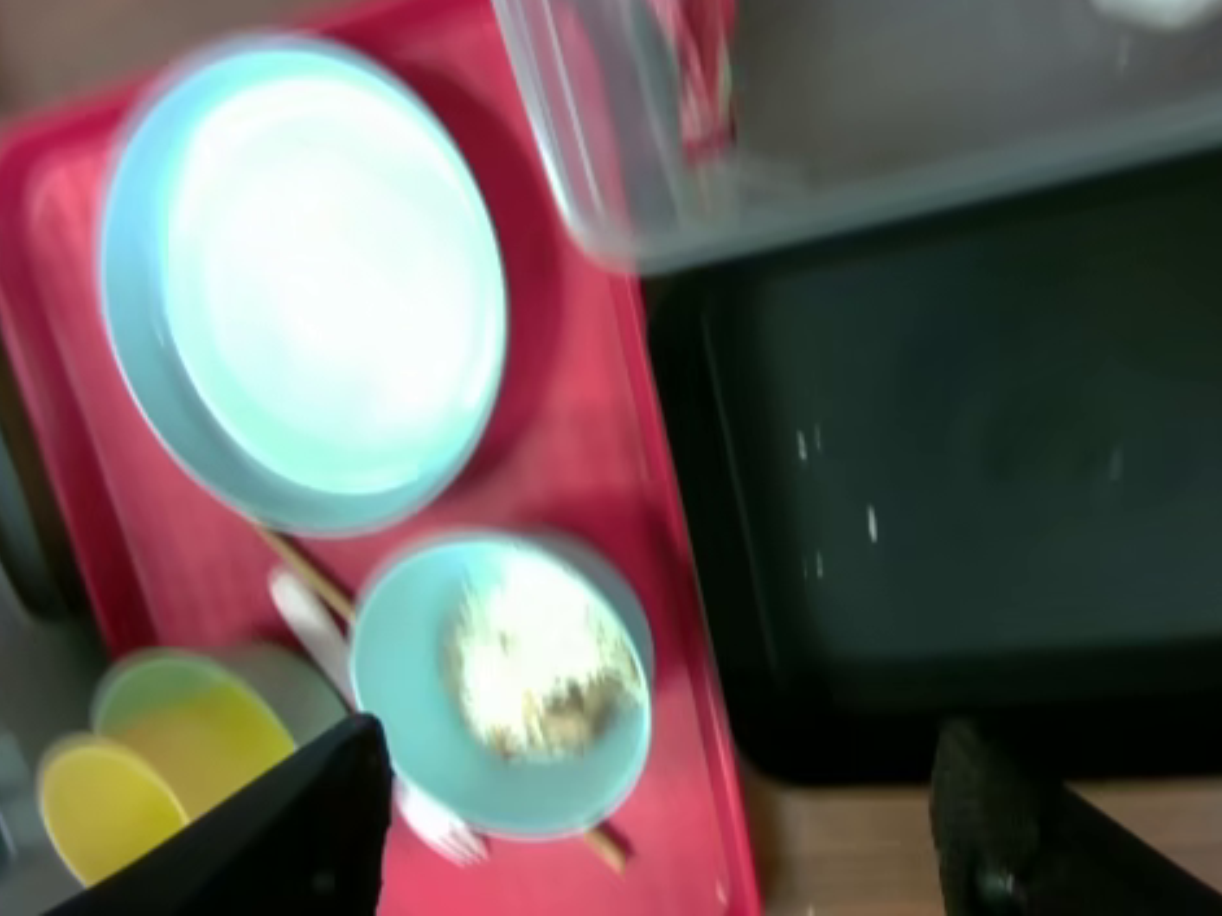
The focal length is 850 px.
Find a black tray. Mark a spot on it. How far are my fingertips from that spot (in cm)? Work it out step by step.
Where the fingertips would meet: pixel (656, 756), depth ≈ 9.5 cm
Black tray: pixel (1085, 419), depth ≈ 27.1 cm
Ahead = object depth - fingertip depth = 27.1 - 9.5 = 17.6 cm
Right of the fingertips ≈ 13.8 cm
Down from the fingertips ≈ -4.4 cm
Total distance = √(ahead² + right² + down²) = √(17.6² + 13.8² + (-4.4)²) = 22.8 cm
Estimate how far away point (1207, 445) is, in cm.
26.3
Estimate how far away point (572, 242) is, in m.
0.31
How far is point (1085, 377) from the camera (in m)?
0.27
